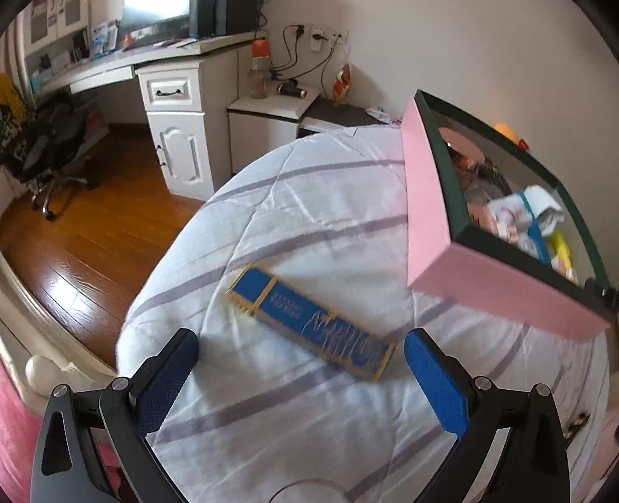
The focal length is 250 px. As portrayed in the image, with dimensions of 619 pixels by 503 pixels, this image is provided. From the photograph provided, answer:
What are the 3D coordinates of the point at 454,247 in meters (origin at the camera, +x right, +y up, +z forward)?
(0.069, 0.002, 0.104)

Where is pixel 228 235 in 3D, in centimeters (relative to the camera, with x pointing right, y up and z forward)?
(-4.6, 0.9, 13.6)

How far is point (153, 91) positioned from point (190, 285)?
92.8 cm

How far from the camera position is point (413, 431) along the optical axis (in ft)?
0.293

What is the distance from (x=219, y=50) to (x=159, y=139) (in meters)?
0.432

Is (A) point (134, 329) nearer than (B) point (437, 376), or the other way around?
(B) point (437, 376)

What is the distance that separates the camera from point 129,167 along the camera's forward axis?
1.179 meters

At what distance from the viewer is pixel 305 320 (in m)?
0.113

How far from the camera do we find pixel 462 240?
10.1 cm

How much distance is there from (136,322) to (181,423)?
0.056 meters

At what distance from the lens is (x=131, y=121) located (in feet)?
4.481

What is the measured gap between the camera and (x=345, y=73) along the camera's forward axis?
86.0 cm

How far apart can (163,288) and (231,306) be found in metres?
0.040

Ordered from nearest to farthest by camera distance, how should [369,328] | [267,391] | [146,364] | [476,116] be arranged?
[146,364], [267,391], [369,328], [476,116]

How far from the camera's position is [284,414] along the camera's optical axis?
0.088m

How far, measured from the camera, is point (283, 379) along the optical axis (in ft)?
0.318

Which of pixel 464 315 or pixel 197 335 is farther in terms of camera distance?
pixel 464 315

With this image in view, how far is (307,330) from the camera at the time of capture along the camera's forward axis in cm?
11.0

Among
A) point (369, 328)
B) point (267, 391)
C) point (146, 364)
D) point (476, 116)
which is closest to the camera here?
point (146, 364)

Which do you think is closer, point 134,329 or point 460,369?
point 460,369

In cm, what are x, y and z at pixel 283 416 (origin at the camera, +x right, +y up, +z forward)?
(-1.0, -6.9, 8.7)

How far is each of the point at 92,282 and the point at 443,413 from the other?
121.1cm
